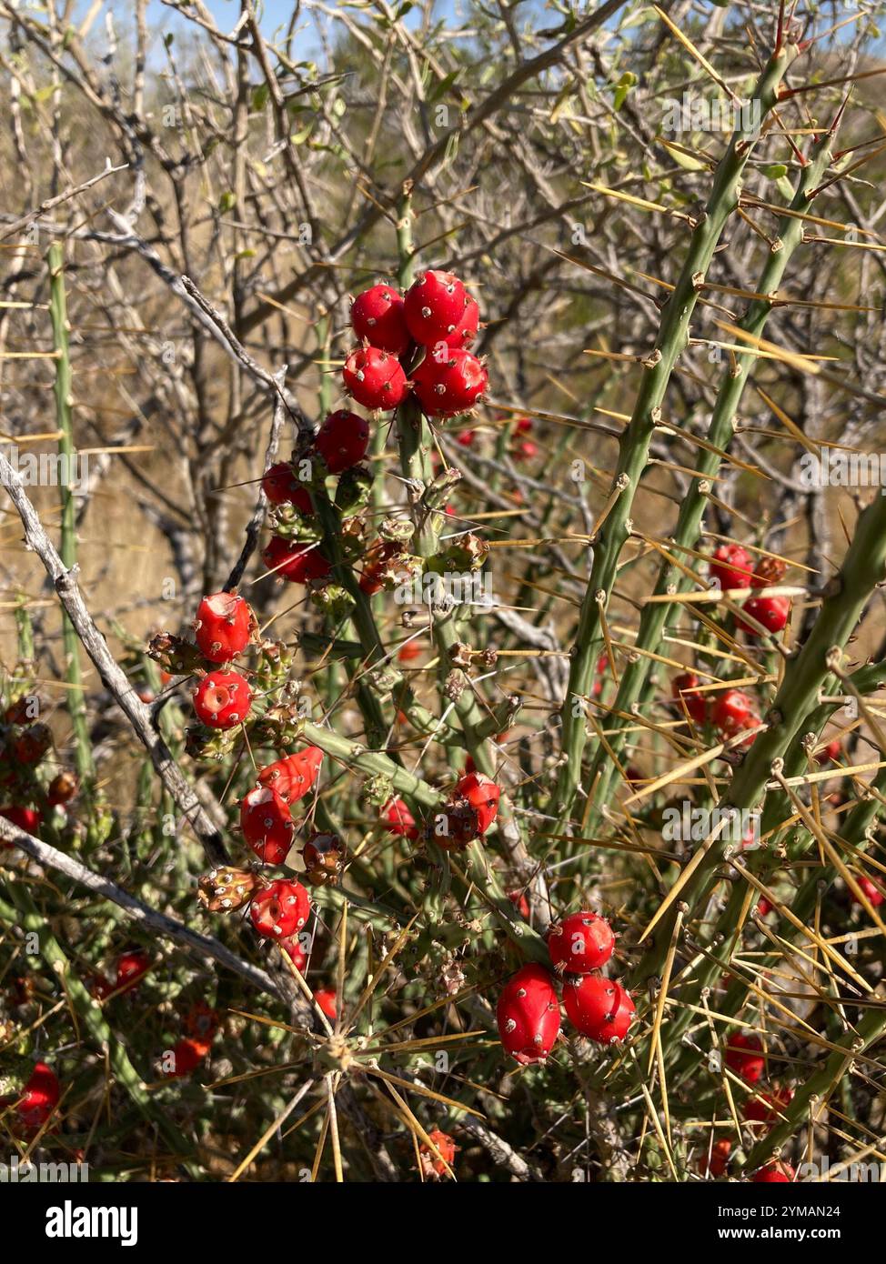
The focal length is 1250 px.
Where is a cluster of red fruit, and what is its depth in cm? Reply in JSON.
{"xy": [578, 992], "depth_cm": 20.7}
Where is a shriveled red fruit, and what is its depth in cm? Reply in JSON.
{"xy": [528, 1014], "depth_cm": 20.6}
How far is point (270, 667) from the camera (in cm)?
21.2
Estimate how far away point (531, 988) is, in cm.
20.9
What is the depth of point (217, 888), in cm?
20.4
